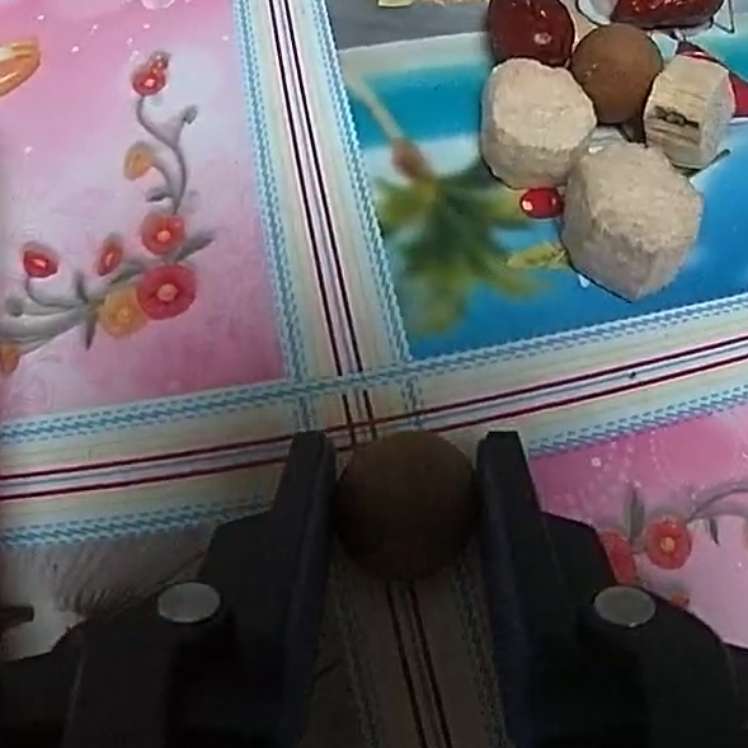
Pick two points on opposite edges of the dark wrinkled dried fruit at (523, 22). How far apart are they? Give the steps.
Physical span ≈ 2.0 cm
Endpoints: (486, 18), (574, 28)
Span in the image = √((574 - 486)² + (28 - 18)²) = 89 px
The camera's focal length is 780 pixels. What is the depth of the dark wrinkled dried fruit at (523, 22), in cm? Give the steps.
Distance = focal length × physical span / span in the image = 780 × 2.0 / 89 = 17.5 cm
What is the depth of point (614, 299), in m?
0.149
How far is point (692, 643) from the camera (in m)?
0.071
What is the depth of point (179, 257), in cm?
15.0
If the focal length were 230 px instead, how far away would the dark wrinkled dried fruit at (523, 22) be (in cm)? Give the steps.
Distance = focal length × physical span / span in the image = 230 × 2.0 / 89 = 5.2 cm
